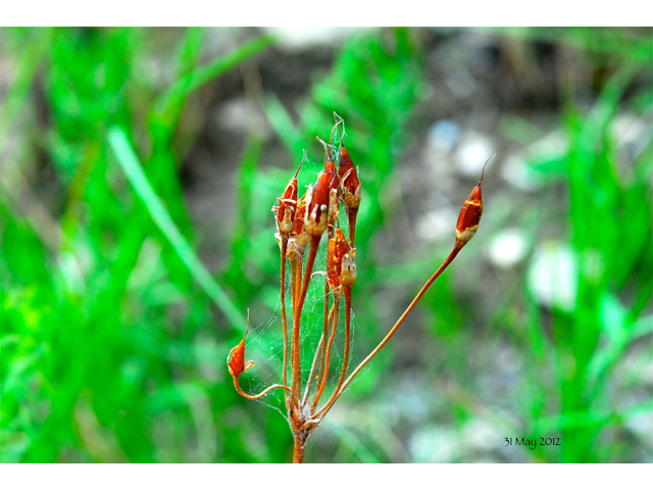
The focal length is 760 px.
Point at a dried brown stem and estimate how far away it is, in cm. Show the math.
Pixel: (283, 315)
Opposite edges: (283, 238), (287, 407)
Apparent span = √((287 - 283)² + (407 - 238)²) = 169 px
Actual span ≈ 2.8 cm
Distance from the camera = focal length × actual span / apparent span = 760 × 2.8 / 169 = 12.6 cm
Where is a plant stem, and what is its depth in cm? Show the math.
Pixel: (389, 335)
Opposite edges: (313, 419), (460, 247)
Apparent span = √((460 - 313)² + (419 - 247)²) = 226 px
Actual span ≈ 3.8 cm
Distance from the camera = focal length × actual span / apparent span = 760 × 3.8 / 226 = 12.8 cm
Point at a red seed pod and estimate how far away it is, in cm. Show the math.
Pixel: (470, 213)
Opposite edges: (459, 247), (492, 155)
Apparent span = √((492 - 459)² + (247 - 155)²) = 98 px
Actual span ≈ 1.6 cm
Distance from the camera = focal length × actual span / apparent span = 760 × 1.6 / 98 = 12.4 cm
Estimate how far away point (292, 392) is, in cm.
12.7
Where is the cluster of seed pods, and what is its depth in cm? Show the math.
Pixel: (338, 282)
Opposite edges: (295, 459), (341, 119)
Apparent span = √((341 - 295)² + (459 - 119)²) = 343 px
Actual span ≈ 5.7 cm
Distance from the camera = focal length × actual span / apparent span = 760 × 5.7 / 343 = 12.6 cm
